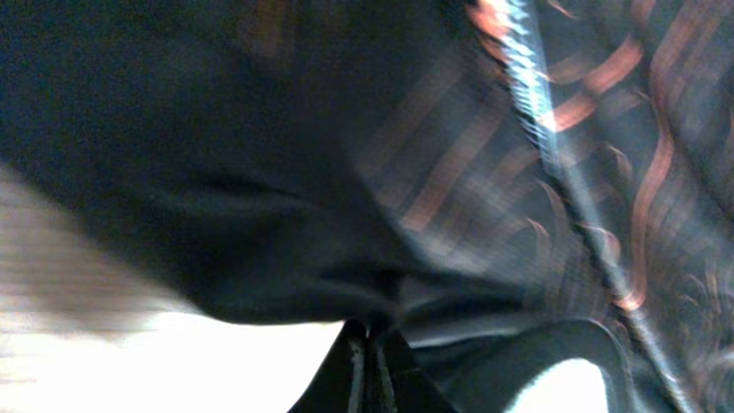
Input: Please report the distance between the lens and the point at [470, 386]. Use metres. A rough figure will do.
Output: 0.15
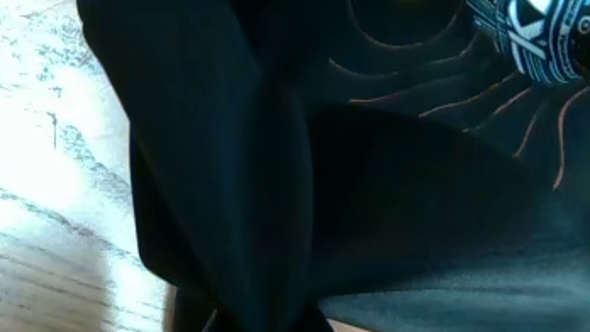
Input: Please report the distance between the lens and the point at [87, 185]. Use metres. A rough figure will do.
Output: 0.19
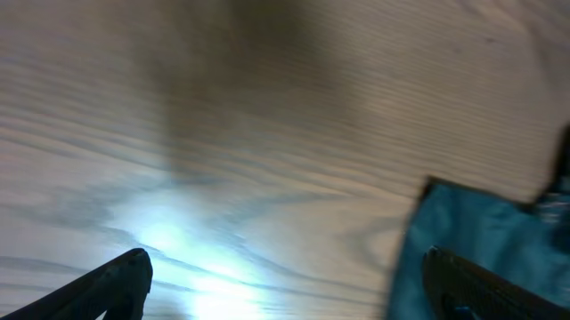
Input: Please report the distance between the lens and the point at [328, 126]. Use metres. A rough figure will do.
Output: 0.23
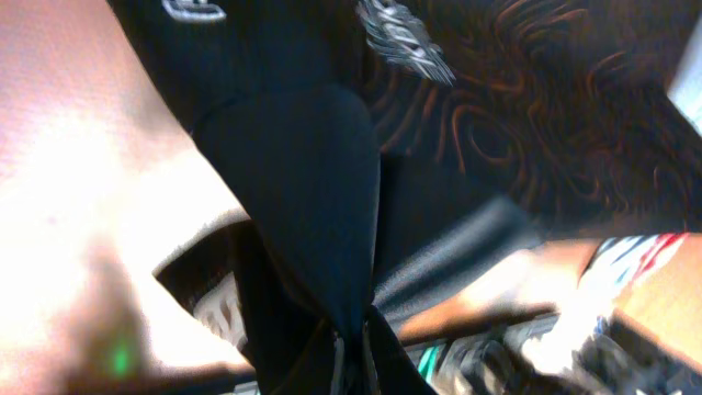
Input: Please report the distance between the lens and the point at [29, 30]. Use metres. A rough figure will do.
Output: 0.19
